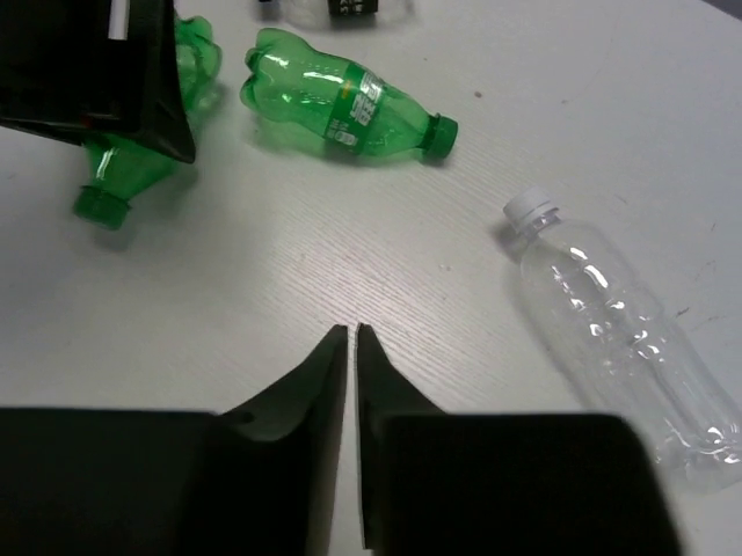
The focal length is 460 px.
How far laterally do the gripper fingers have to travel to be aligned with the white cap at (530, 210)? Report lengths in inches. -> right by 4.4
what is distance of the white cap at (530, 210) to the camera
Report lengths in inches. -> 12.0
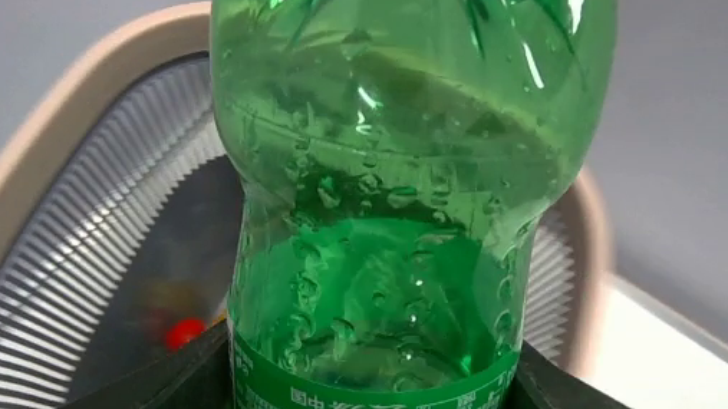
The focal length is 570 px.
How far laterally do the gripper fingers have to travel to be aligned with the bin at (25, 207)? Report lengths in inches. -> left by 5.7
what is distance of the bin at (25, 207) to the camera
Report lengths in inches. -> 9.1
